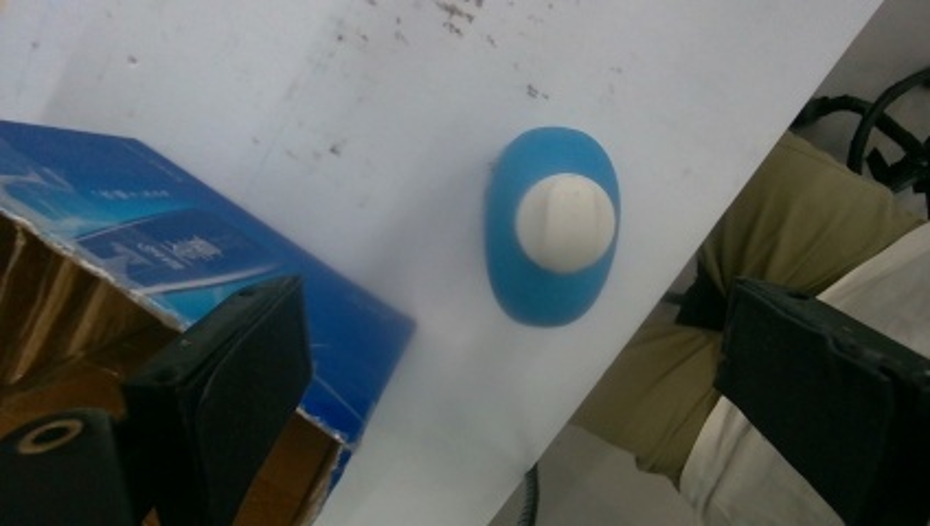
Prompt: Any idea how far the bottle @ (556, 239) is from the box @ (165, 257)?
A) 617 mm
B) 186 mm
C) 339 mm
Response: B)

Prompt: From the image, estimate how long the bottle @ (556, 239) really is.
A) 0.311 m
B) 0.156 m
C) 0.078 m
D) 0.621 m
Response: C)

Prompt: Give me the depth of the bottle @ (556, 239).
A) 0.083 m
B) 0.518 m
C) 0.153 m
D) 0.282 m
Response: C)

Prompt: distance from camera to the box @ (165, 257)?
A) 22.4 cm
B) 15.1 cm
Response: A)

